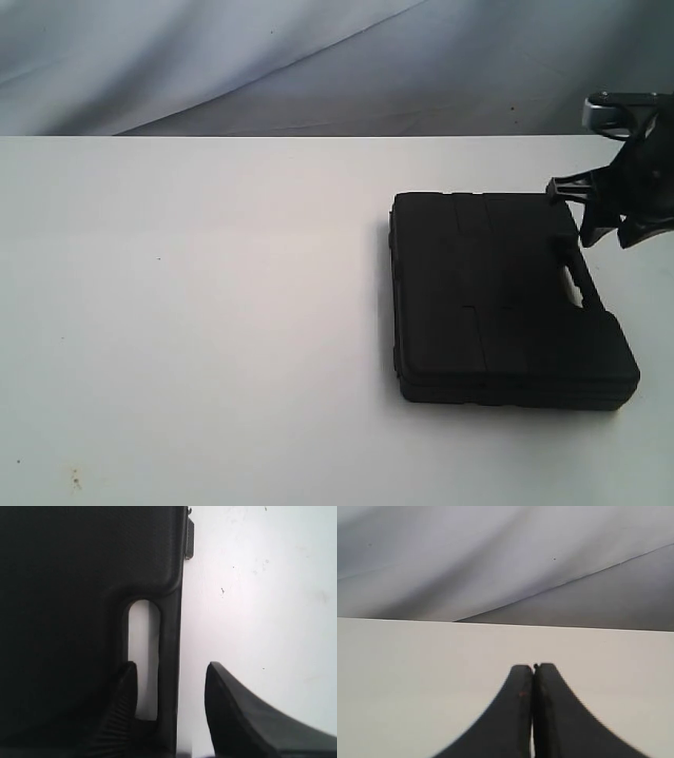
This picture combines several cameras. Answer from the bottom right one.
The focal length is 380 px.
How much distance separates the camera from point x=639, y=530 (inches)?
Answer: 34.2 in.
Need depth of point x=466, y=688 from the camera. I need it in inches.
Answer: 20.9 in.
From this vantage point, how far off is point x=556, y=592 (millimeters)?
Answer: 922 mm.
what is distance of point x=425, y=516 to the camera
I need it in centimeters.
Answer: 77.2 cm.
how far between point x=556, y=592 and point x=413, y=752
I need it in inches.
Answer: 23.3 in.
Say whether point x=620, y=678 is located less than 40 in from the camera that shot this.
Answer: Yes.
